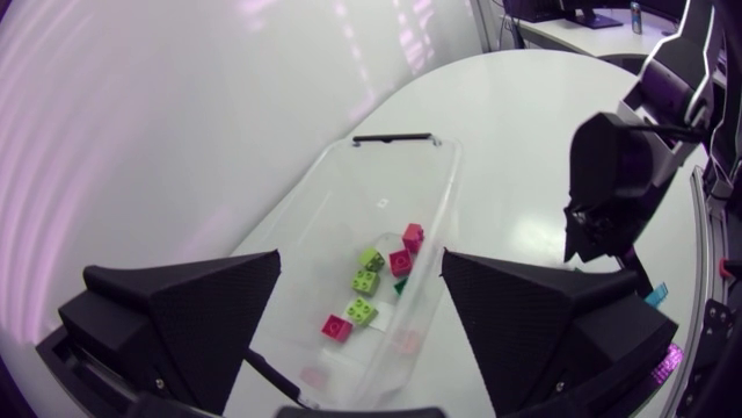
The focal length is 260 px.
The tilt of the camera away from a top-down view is 46°.
